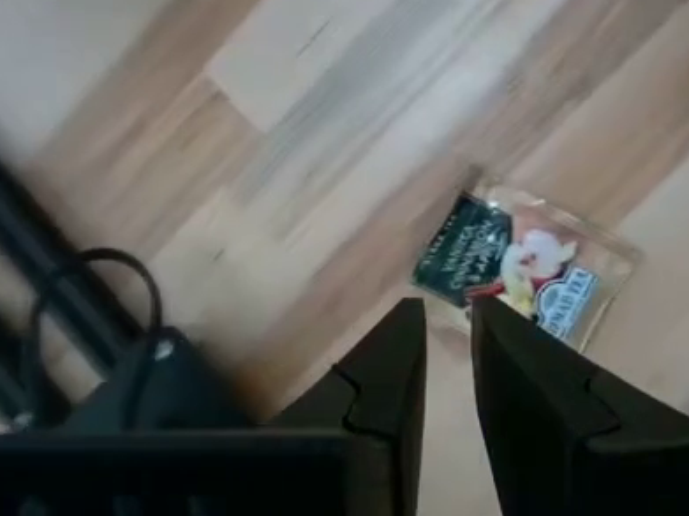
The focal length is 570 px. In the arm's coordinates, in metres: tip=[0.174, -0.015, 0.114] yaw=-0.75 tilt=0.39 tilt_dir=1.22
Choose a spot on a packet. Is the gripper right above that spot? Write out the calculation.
Packet: at (513, 252)
Where the gripper would land: (473, 275)
Error right in the picture ≈ 0.016 m
Error up in the picture ≈ 0.009 m
Picture right, in the arm's axes = (cos(yaw), sin(yaw)) = (cos(-0.75), sin(-0.75)) = (0.732, -0.682)
Picture up, in the arm's axes = (-sin(yaw), cos(yaw)) = (0.682, 0.732)
Move = error right · picture right + error up · picture up = 0.016 · (0.732, -0.682) + 0.009 · (0.682, 0.732) = (0.018, -0.004) m
Target = tip + move = (0.174, -0.015) + (0.018, -0.004) = (0.192, -0.019) m
Length of the move = √(0.018² + (-0.004)²) = 0.018 m
Lined up (within 0.02 m)? 0.018 < 0.02, so yes
